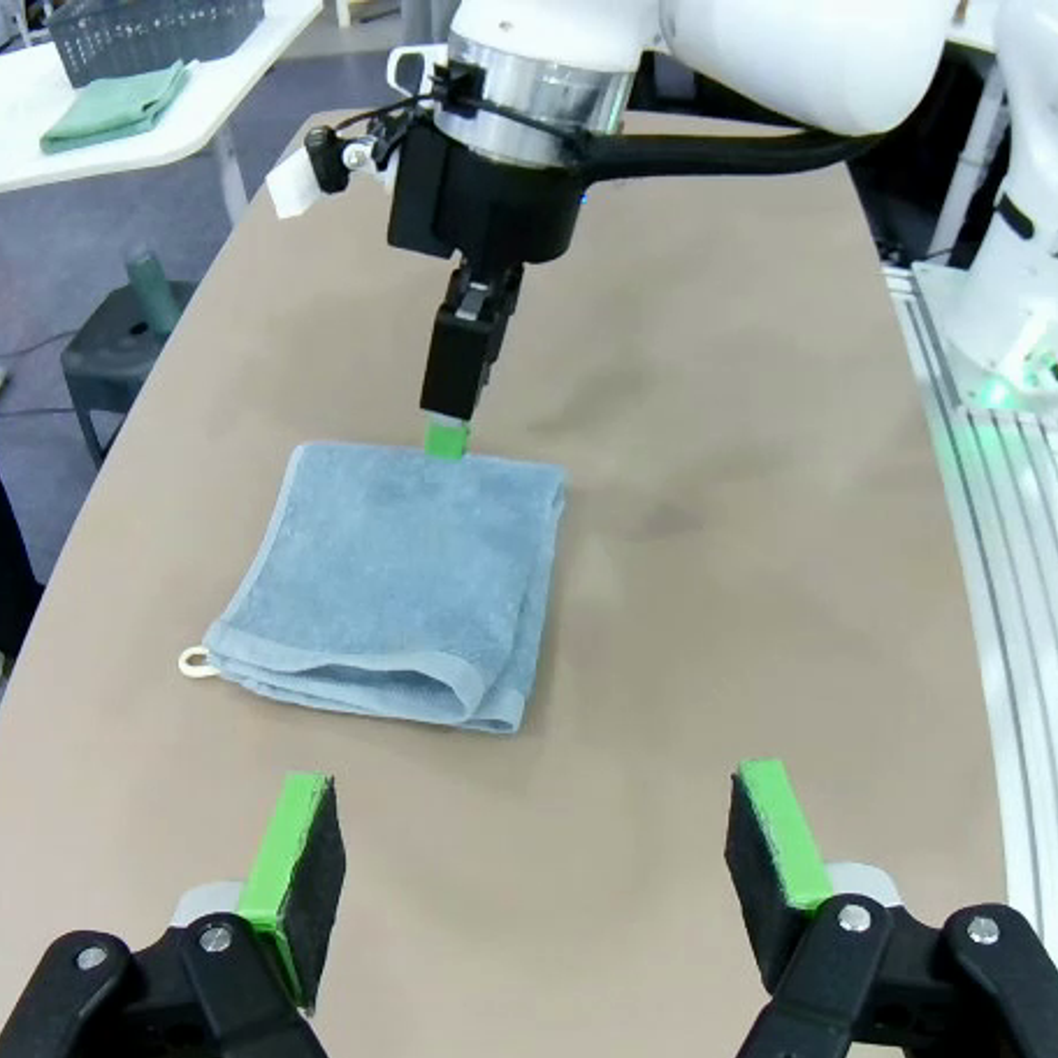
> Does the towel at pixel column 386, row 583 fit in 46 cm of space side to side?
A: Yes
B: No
A
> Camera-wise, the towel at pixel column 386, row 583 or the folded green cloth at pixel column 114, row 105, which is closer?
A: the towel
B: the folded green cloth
A
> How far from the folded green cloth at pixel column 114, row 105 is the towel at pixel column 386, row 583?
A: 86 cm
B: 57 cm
A
